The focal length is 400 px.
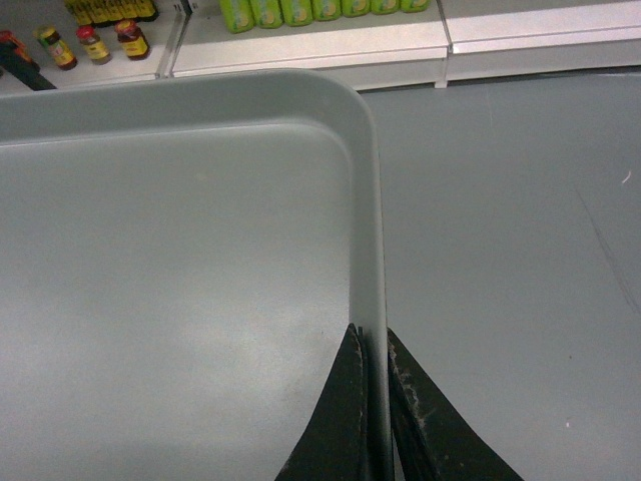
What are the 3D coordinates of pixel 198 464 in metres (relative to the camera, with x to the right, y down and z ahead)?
(-0.031, 0.052, 0.094)

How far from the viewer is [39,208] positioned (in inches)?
5.31

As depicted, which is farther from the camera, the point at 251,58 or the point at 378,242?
the point at 251,58

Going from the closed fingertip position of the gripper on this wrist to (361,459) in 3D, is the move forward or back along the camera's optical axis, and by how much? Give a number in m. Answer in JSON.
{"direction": "back", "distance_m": 0.032}

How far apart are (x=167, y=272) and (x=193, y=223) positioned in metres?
0.018

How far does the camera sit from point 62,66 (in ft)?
4.422

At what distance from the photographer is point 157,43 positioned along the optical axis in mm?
1388

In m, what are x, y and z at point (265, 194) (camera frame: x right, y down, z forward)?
(-0.020, -0.016, 0.129)

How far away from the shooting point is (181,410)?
0.100 metres

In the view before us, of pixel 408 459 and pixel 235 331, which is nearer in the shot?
pixel 408 459

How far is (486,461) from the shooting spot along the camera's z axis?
0.060m

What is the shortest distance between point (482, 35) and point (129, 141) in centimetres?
132.4

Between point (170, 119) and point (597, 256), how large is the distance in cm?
106.7

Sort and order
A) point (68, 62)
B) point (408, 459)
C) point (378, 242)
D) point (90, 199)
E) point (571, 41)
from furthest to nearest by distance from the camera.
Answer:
point (68, 62), point (571, 41), point (90, 199), point (378, 242), point (408, 459)

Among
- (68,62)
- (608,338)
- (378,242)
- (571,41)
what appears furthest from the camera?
(68,62)

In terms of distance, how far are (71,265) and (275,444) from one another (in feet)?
0.279

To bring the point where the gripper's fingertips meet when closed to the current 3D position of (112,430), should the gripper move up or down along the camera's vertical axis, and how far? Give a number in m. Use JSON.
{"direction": "down", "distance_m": 0.024}

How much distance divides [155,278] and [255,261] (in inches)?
1.21

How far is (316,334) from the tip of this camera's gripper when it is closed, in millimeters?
13

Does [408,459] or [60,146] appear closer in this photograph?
[408,459]

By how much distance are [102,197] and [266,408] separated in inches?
3.61

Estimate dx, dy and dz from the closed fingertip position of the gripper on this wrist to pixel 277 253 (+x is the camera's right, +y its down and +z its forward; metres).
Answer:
(-0.024, -0.021, 0.018)

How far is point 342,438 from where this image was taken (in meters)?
0.067

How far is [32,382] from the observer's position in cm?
10.7

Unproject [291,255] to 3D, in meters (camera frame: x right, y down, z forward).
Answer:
(-0.011, 0.003, 0.119)

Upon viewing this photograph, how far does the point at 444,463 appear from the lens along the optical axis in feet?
0.203

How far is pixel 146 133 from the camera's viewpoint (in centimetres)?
14.6
